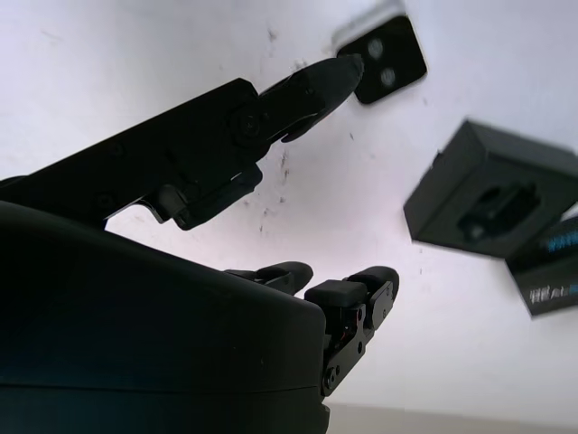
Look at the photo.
[request] Of the surface at (x=526, y=24) and the surface at (x=41, y=313), is the latter farther from the camera?
[reply] no
[request] The surface at (x=414, y=298) is how far from the camera (m)? Roughly is fine.
[reply] 0.41 meters
[request] What's the distance to the surface at (x=495, y=354) from the camera position (m)? Roughly is fine.
[reply] 0.53 meters
[request] what is distance between the surface at (x=495, y=354) and the surface at (x=443, y=410)
Use m. Roughly is fine.
[reply] 0.32 meters
[request] what is distance of the surface at (x=443, y=410) to the camera
Use m. Roughly is fine.
[reply] 0.77 meters
[request] Give the depth of the surface at (x=40, y=16) relative to the camera. Use m. Roughly is fine.
[reply] 0.19 meters
[request] Estimate the distance that separates the surface at (x=40, y=16) and the surface at (x=449, y=198). Use m. Roughly is fine.
[reply] 0.26 meters
